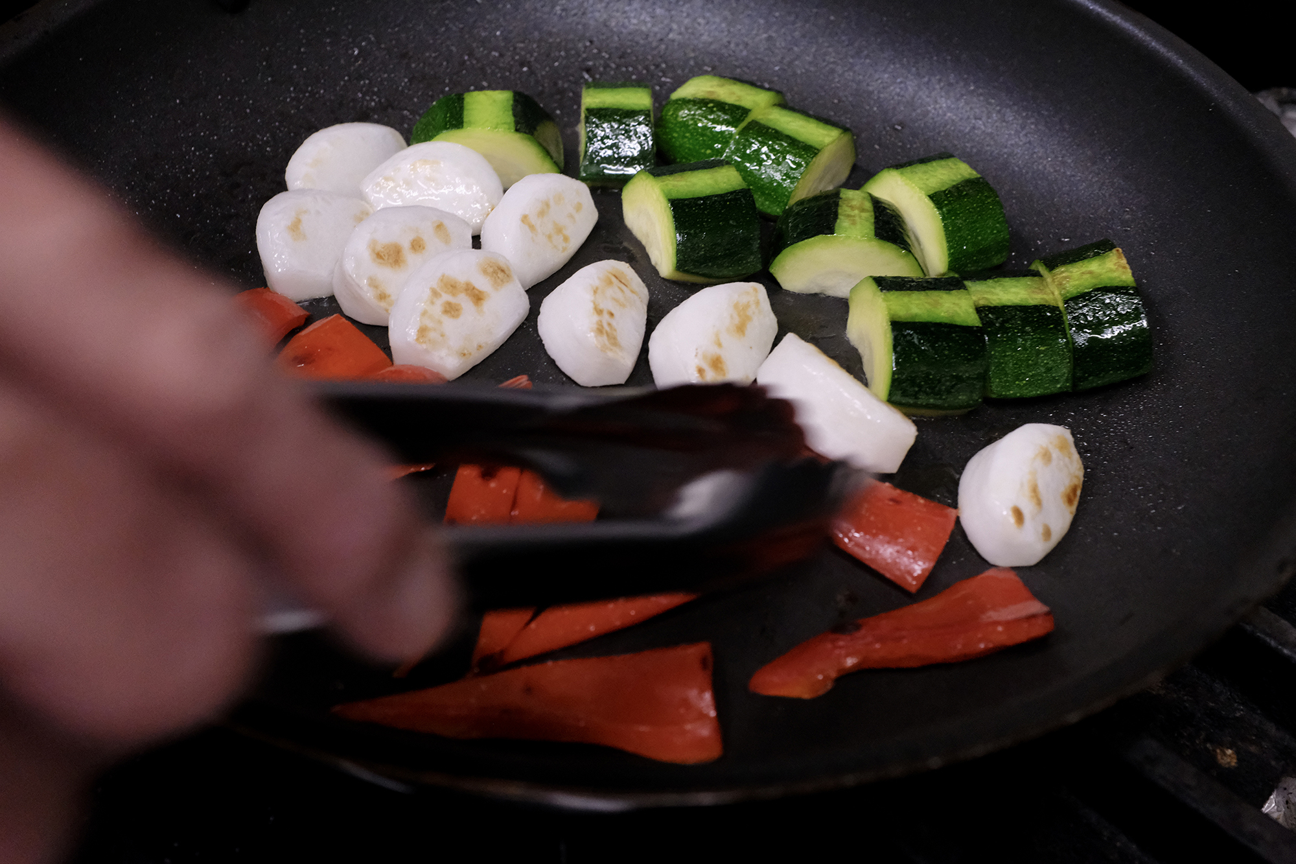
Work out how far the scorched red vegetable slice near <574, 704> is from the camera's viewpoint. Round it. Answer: Approx. 23cm.
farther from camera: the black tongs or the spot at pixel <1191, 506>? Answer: The spot at pixel <1191, 506>.
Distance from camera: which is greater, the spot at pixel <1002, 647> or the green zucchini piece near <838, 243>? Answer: The green zucchini piece near <838, 243>.
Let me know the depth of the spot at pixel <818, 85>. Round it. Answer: Approx. 40cm.
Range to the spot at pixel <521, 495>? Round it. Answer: Approx. 27cm.
